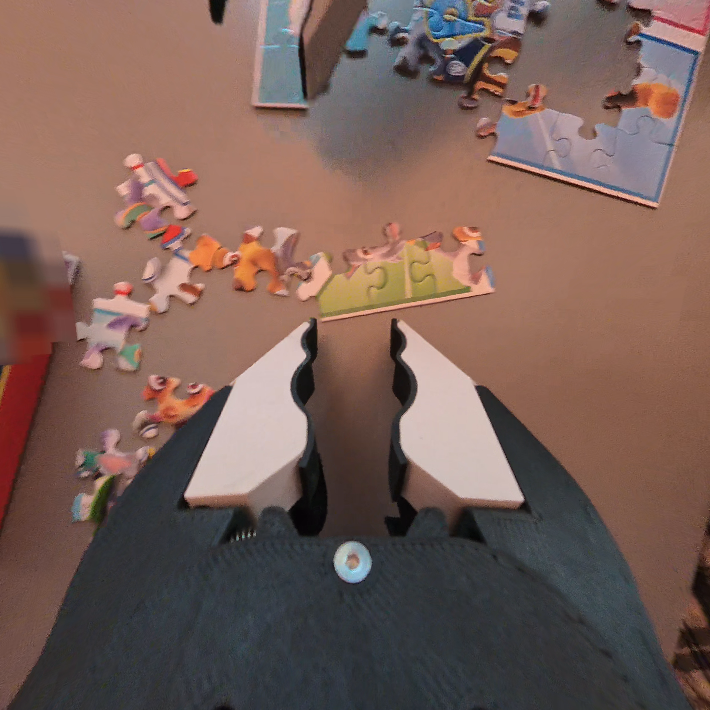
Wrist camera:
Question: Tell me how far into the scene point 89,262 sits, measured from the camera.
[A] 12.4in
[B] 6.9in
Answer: B

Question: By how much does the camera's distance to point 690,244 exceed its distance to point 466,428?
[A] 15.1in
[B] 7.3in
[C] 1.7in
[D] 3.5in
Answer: D

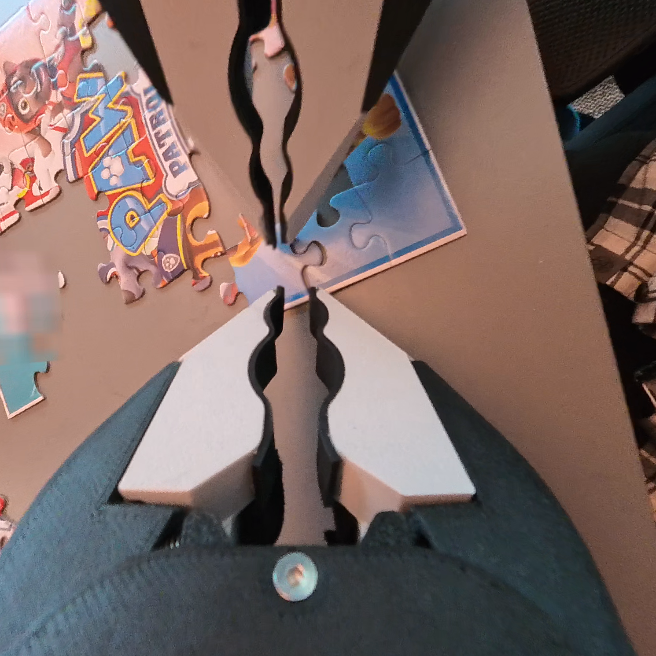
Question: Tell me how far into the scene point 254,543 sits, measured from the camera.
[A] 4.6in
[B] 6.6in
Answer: B

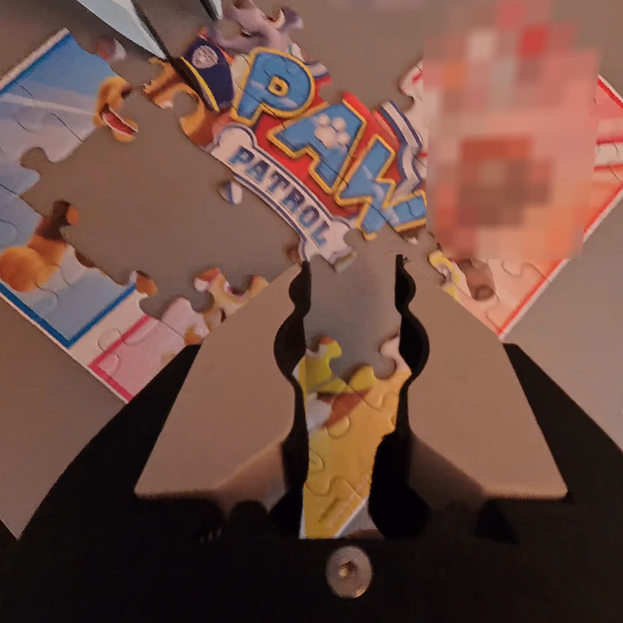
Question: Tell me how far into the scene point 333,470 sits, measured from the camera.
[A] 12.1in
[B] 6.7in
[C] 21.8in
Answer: B

